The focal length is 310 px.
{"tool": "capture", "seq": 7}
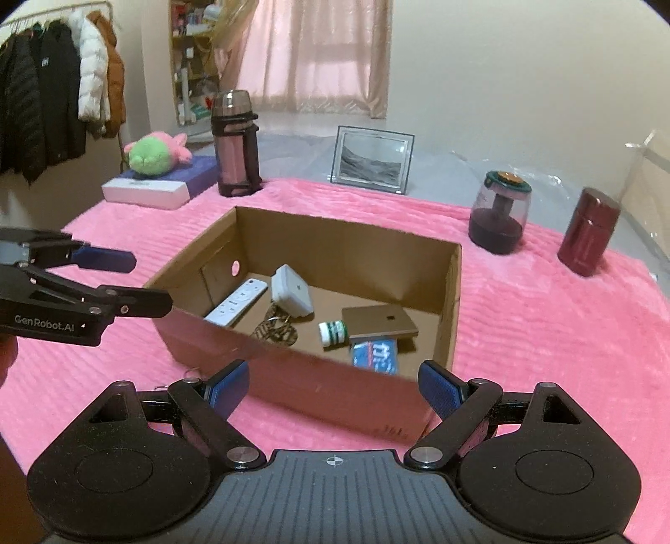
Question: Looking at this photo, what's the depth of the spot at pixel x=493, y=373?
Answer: Approx. 37.4 centimetres

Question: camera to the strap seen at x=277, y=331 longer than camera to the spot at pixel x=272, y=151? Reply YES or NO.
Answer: NO

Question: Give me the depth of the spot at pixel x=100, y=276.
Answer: Approx. 52.2 centimetres

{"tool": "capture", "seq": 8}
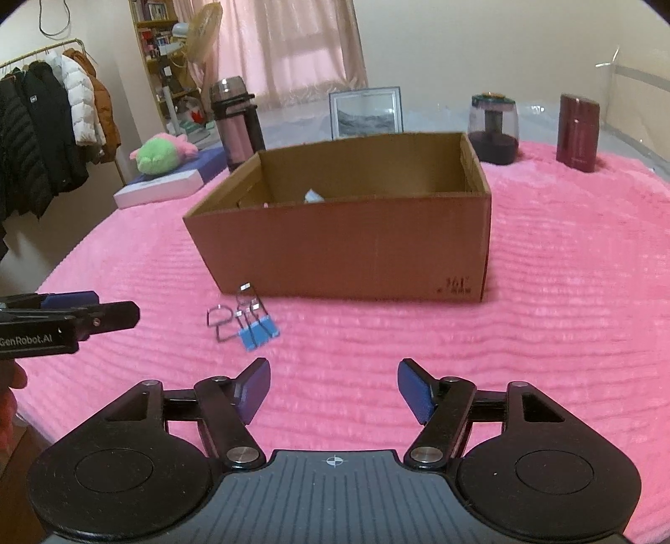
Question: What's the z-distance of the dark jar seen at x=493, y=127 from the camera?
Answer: Approx. 56.1 centimetres

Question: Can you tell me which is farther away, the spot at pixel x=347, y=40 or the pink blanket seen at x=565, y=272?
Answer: The spot at pixel x=347, y=40

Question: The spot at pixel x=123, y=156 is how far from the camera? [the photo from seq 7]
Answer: Approx. 145.1 centimetres

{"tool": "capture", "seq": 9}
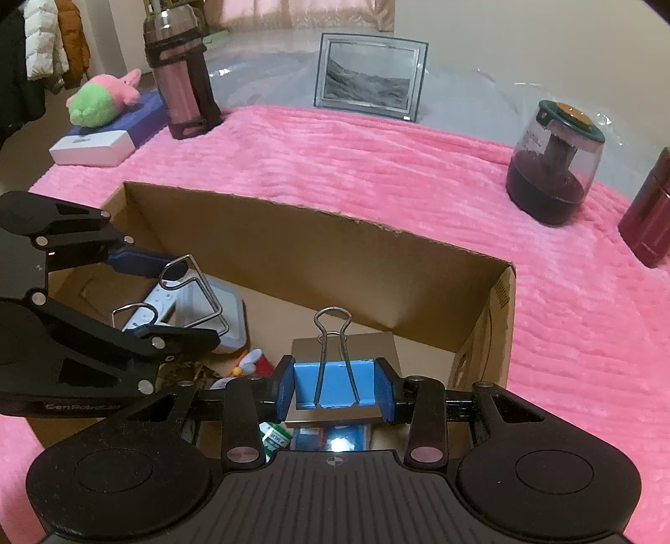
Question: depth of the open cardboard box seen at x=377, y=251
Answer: Approx. 19.6 centimetres

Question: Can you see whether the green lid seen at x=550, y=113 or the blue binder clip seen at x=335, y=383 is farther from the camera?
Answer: The green lid

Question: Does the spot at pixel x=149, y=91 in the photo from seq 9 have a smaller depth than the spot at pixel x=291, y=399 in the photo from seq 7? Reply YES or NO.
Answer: NO

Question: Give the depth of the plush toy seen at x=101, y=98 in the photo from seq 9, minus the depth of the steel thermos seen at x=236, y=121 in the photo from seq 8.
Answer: -26.7 centimetres

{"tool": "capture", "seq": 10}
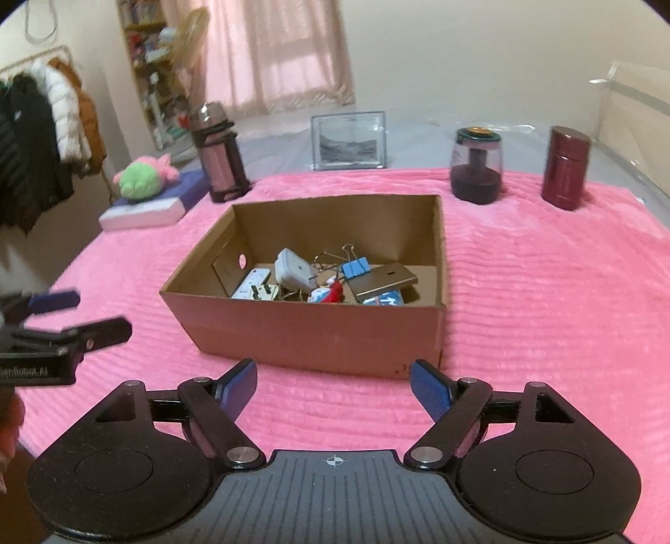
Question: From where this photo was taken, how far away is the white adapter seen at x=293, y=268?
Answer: Approx. 46.7 centimetres

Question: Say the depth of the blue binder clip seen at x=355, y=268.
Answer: Approx. 48.2 centimetres

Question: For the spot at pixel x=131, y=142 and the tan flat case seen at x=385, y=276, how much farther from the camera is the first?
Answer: Approx. 110.7 centimetres

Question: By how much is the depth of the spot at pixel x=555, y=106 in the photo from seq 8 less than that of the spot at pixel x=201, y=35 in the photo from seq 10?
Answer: 31.8 centimetres

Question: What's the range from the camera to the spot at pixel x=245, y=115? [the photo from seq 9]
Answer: Approx. 54.3 centimetres

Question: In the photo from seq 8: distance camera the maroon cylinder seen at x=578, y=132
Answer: Approx. 49.9 centimetres

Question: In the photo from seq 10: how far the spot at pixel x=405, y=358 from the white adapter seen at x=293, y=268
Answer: Approx. 22.4 centimetres

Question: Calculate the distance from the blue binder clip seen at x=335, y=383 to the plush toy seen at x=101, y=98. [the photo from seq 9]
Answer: Approx. 79.5 centimetres

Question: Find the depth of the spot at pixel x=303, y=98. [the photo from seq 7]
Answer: Approx. 190.9 centimetres

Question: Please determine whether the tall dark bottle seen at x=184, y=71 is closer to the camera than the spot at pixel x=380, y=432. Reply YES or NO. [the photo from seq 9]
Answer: NO

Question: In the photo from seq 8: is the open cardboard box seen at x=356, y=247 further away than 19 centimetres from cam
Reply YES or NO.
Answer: YES

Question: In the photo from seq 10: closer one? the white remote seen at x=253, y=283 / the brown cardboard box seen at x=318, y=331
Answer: The brown cardboard box

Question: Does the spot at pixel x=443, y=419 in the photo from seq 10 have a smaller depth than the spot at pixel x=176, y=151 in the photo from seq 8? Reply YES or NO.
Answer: YES

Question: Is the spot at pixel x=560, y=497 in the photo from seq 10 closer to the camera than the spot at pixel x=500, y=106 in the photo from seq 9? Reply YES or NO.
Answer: YES

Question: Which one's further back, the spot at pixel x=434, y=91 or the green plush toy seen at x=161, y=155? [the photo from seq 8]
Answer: The spot at pixel x=434, y=91

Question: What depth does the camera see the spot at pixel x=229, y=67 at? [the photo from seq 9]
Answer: Approx. 86.0 centimetres

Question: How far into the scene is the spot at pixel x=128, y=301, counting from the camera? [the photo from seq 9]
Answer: Approx. 28.8 centimetres

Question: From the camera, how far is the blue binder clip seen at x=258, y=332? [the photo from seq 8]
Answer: Approx. 33.7 centimetres

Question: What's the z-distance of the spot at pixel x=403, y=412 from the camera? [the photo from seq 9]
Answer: Approx. 9.4 centimetres

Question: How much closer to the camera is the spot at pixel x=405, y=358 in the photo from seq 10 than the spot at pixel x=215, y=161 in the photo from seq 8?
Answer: 54.2 centimetres

